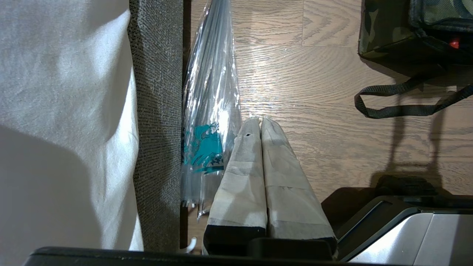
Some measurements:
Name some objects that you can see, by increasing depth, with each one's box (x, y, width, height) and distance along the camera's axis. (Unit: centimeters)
- white cloth: [0, 0, 143, 266]; 16.8 cm
- gray fabric sofa: [128, 0, 55, 252]; 30.9 cm
- camouflage bag: [355, 0, 118, 119]; 43.2 cm
- clear plastic bag: [181, 0, 61, 218]; 49.7 cm

